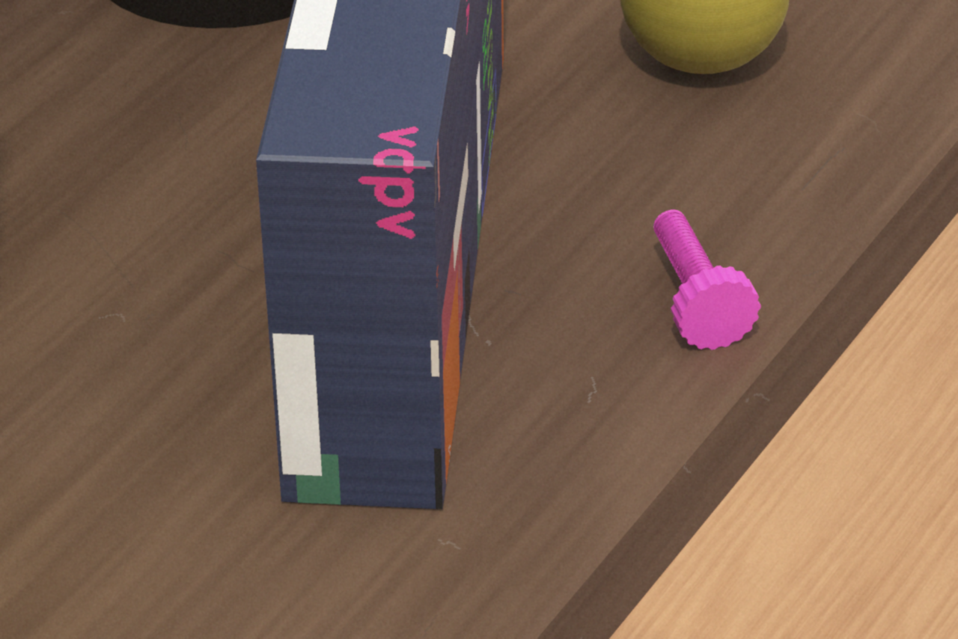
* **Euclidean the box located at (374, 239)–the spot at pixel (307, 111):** 1.1in
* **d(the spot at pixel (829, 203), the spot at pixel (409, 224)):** 6.4in
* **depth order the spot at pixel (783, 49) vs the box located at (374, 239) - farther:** The spot at pixel (783, 49)
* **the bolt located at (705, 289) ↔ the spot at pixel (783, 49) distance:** 4.9in
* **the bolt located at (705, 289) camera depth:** 25.9in
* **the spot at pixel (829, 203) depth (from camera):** 28.0in
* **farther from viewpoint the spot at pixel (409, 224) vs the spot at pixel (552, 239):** The spot at pixel (552, 239)
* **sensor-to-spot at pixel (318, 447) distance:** 24.4in
